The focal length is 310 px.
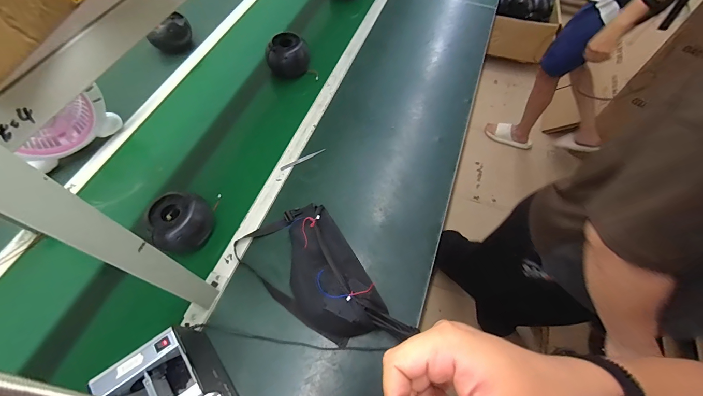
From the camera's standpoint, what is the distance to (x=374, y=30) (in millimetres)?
1145

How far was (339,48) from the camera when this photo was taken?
3.575 feet

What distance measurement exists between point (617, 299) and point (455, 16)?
107.7 cm

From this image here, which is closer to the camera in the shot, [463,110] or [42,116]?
[42,116]

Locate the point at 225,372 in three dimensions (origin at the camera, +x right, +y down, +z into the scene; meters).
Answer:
(-0.238, 0.330, 0.595)

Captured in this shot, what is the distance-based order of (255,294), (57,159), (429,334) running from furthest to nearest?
(57,159) > (255,294) > (429,334)

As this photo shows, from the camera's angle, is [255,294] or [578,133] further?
[578,133]

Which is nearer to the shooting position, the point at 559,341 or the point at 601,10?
the point at 601,10

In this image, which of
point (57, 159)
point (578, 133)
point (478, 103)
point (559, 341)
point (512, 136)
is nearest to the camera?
point (57, 159)

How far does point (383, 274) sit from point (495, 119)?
179.5 cm

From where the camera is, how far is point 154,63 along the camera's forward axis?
1029 mm

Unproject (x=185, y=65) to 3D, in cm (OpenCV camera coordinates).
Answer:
(-53.8, -43.0, 102.0)

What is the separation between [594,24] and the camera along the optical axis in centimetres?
115.2

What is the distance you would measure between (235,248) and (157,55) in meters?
0.762

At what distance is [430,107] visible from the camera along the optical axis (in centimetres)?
94.9

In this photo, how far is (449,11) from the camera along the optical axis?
118.9cm

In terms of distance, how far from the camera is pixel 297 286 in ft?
2.112

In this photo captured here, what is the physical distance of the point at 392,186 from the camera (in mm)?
812

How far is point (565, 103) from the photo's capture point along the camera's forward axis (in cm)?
166.7

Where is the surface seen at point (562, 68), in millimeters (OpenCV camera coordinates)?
(927, -568, 1380)

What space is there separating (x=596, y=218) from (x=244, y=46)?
1668mm

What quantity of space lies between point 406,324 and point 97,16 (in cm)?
65.0

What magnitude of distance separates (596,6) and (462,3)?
46.3 centimetres
